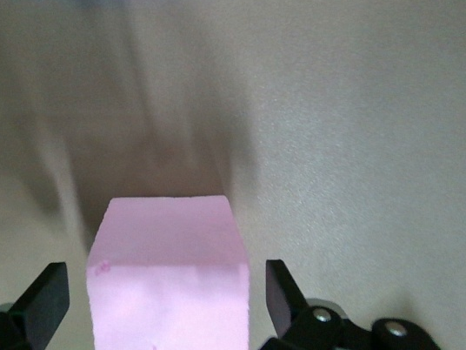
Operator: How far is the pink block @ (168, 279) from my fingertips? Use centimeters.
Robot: About 3.8 cm
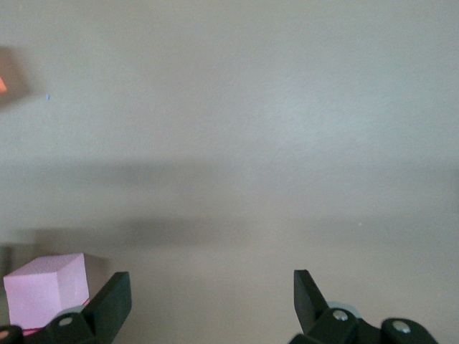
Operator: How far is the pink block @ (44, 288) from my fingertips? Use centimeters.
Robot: About 25.1 cm
